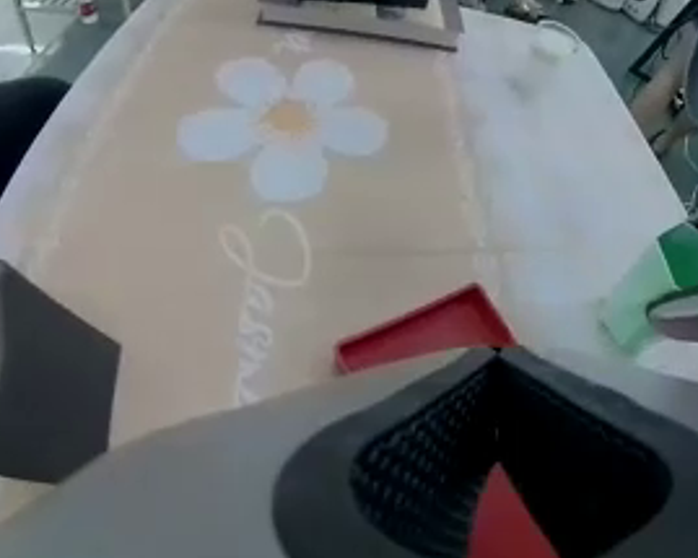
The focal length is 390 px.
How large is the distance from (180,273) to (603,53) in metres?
2.50

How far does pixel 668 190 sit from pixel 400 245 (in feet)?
1.03

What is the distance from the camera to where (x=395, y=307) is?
26.7 centimetres

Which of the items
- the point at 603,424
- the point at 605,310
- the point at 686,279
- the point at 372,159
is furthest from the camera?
the point at 372,159

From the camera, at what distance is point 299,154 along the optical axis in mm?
315

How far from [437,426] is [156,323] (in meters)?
0.21

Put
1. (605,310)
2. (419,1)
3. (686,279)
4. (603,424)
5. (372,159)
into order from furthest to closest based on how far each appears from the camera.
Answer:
(419,1), (372,159), (605,310), (686,279), (603,424)

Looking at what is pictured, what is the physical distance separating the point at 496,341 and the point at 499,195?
0.13 metres

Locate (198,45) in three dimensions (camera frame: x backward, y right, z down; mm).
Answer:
(-362, -167, -220)

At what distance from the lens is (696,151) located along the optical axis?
52.33 inches

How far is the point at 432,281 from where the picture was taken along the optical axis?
10.84 inches

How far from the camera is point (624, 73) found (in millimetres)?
1620

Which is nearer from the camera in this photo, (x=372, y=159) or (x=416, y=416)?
(x=416, y=416)

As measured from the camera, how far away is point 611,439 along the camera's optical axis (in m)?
0.07

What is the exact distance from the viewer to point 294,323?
0.850ft

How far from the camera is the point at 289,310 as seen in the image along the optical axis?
26.2 cm

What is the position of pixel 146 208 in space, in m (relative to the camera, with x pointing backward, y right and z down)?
(-0.284, -0.145, -0.042)

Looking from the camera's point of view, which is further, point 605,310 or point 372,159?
point 372,159

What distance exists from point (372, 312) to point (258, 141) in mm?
167

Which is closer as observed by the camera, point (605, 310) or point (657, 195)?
point (605, 310)

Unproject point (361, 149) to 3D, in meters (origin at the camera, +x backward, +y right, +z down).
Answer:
(-0.322, 0.007, -0.107)

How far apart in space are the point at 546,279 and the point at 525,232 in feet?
0.14

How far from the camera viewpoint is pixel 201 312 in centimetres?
25.8
